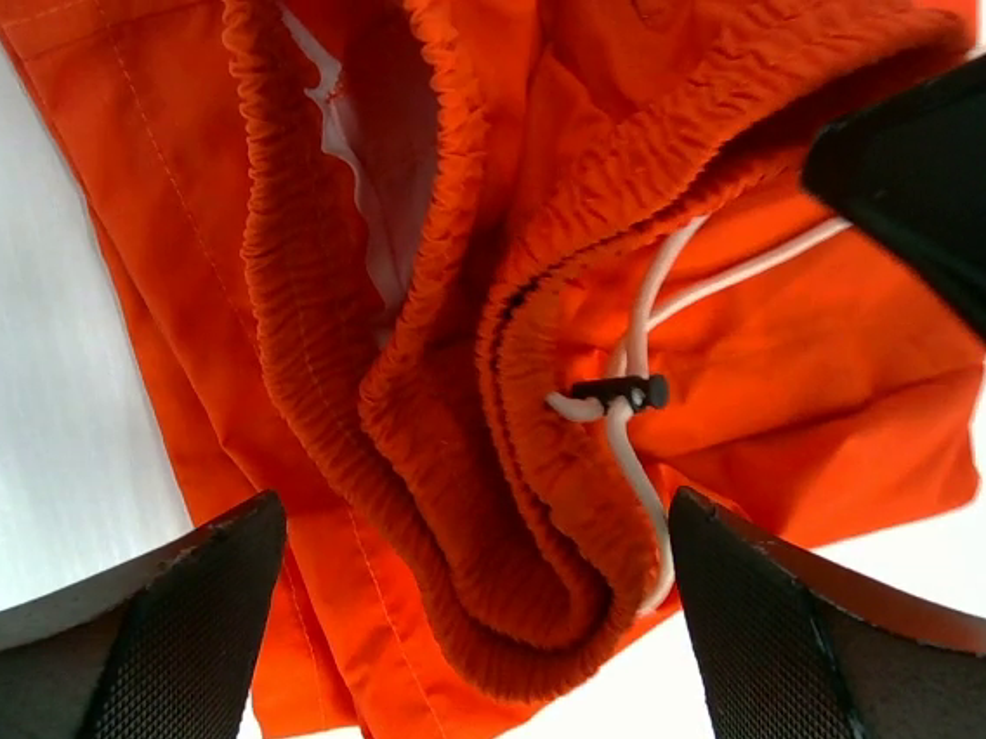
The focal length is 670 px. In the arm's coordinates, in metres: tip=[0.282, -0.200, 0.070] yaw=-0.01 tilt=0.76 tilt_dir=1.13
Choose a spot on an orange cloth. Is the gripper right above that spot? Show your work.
Orange cloth: at (863, 382)
Spot straight below the gripper: (464, 486)
Offset right in the picture ≈ 0.141 m
Offset up in the picture ≈ 0.012 m
Picture right, in the arm's axes = (cos(yaw), sin(yaw)) = (cos(-0.01), sin(-0.01)) = (1.000, -0.010)
Picture up, in the arm's axes = (-sin(yaw), cos(yaw)) = (0.010, 1.000)
Move = offset right * picture right + offset up * picture up = 0.141 * (1.000, -0.010) + 0.012 * (0.010, 1.000) = (0.141, 0.011) m
New position = tip + move = (0.282, -0.200) + (0.141, 0.011) = (0.423, -0.189) m
Distance to move = sqrt(0.141^2 + 0.011^2) = 0.141 m
Lined up (within 0.02 m)? 0.141 >= 0.02, so no
